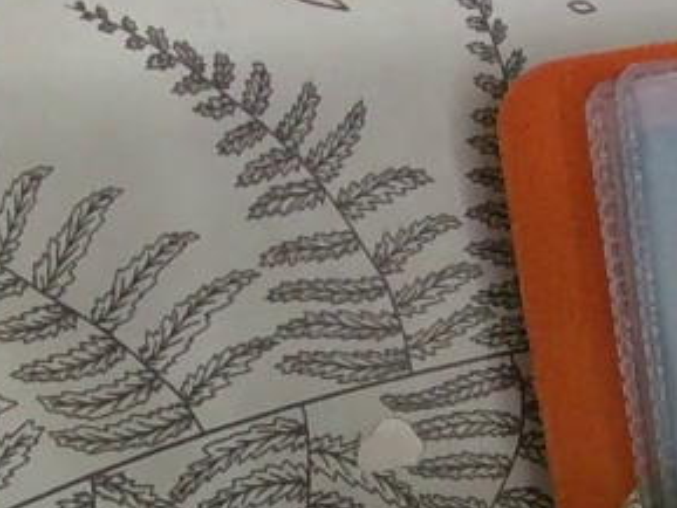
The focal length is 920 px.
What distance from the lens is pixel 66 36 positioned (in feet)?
0.326

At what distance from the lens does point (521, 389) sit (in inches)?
4.31

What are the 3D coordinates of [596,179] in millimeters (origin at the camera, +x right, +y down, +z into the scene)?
(28, -8, 102)

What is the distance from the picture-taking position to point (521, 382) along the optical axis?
0.109 m

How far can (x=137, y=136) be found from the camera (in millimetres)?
101

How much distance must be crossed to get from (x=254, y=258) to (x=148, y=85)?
0.075 ft

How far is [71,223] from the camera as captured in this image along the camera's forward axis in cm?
9.9

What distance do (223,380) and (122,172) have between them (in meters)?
0.026

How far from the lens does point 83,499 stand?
0.098 metres

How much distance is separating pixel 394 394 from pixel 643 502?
0.093 feet

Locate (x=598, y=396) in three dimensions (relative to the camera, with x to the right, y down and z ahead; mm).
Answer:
(28, 15, 103)

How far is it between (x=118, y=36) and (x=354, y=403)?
50mm

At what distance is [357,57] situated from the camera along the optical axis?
107mm

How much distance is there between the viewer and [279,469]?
103mm

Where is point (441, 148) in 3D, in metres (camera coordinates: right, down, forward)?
(0.012, -0.012, 0.108)

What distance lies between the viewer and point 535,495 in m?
0.109

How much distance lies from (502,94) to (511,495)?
0.153 feet

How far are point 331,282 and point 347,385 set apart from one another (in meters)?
0.012
